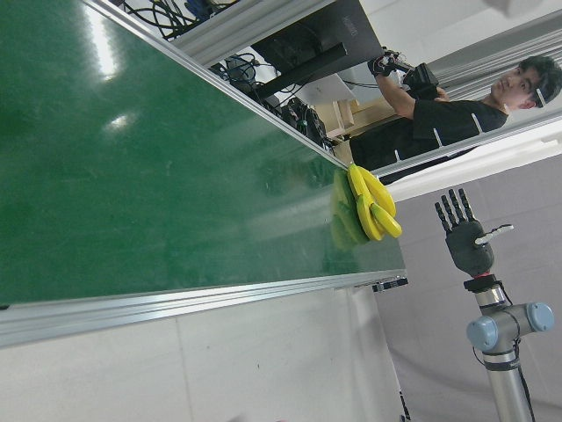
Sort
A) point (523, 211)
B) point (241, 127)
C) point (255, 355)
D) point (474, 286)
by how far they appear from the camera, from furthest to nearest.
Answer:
point (523, 211) → point (474, 286) → point (255, 355) → point (241, 127)

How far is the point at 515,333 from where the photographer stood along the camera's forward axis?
1011mm

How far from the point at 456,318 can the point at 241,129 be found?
1.368 m

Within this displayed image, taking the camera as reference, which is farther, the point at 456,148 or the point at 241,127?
the point at 456,148

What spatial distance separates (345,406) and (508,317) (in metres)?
0.485

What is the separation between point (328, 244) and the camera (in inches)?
29.47

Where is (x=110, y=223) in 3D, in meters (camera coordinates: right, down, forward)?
(-0.127, 0.010, 0.298)

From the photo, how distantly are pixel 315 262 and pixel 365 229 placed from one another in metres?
0.389

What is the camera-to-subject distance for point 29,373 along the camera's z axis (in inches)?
16.08

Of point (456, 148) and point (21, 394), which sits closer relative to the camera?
point (21, 394)

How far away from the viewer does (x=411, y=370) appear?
163.8 cm

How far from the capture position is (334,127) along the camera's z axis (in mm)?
1889

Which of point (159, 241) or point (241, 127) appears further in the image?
point (241, 127)

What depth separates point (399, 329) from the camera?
1.667 m

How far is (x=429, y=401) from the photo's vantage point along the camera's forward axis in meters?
1.601

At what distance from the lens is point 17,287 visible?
22.8cm

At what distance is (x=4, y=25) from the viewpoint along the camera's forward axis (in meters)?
0.268

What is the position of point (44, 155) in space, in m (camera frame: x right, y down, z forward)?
(-0.156, -0.036, 0.266)

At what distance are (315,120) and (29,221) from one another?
1.430 m

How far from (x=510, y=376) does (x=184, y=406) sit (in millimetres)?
831

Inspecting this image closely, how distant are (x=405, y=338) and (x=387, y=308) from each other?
13.5 centimetres

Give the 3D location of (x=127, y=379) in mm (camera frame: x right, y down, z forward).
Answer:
(-195, 213, 511)

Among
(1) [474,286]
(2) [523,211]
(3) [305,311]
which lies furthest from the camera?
(2) [523,211]
